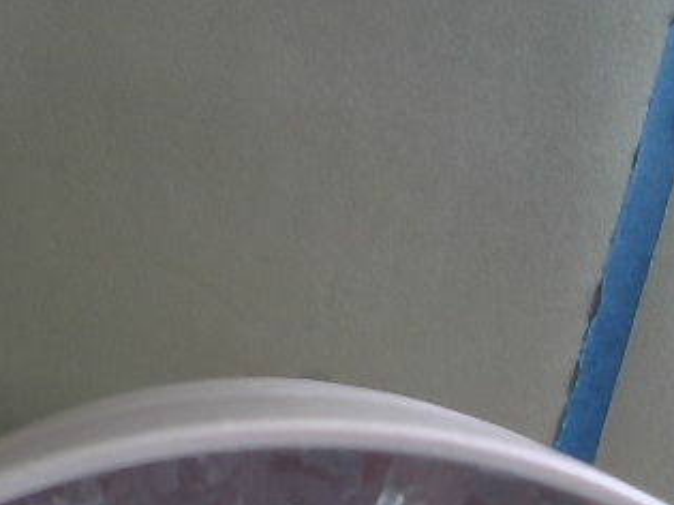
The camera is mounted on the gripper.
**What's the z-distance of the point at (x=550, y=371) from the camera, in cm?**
I'd say 23.6 centimetres.

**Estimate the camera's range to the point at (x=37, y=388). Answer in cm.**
The point at (x=37, y=388) sits about 21.4 centimetres away.

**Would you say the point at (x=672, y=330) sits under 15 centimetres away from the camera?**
no

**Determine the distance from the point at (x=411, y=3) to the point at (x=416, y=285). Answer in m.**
Best guess: 0.062 metres.

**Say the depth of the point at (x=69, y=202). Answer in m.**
Close to 0.208 metres.

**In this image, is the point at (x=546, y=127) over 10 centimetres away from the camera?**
yes

